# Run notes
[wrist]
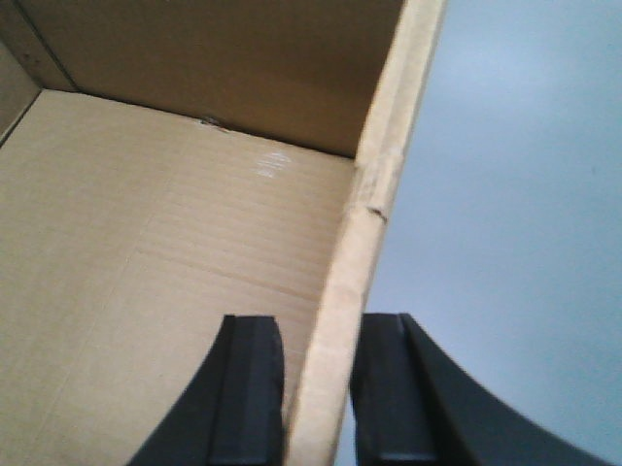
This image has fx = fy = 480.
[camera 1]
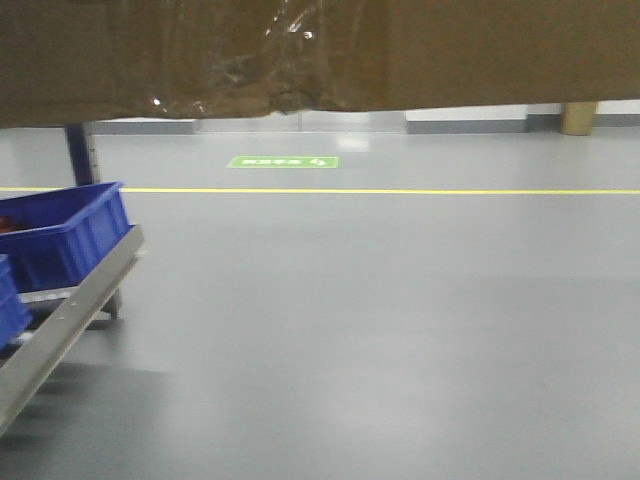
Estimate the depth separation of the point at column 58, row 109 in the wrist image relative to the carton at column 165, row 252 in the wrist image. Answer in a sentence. Relative to the carton at column 165, row 252 in the wrist image, the point at column 58, row 109 in the wrist image is further back by 64 millimeters.
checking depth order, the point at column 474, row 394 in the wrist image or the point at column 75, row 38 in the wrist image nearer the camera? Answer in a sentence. The point at column 474, row 394 in the wrist image and the point at column 75, row 38 in the wrist image differ in depth, and the closer of them is the point at column 474, row 394 in the wrist image.
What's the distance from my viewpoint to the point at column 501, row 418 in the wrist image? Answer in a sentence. The point at column 501, row 418 in the wrist image is at a depth of 70 millimeters.
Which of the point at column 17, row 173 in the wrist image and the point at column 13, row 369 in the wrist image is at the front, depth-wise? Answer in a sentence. Between the point at column 17, row 173 in the wrist image and the point at column 13, row 369 in the wrist image, the one that comes first in depth is the point at column 13, row 369 in the wrist image.
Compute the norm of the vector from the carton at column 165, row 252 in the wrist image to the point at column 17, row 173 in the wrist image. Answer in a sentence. distance from the carton at column 165, row 252 in the wrist image to the point at column 17, row 173 in the wrist image is roughly 139 millimeters
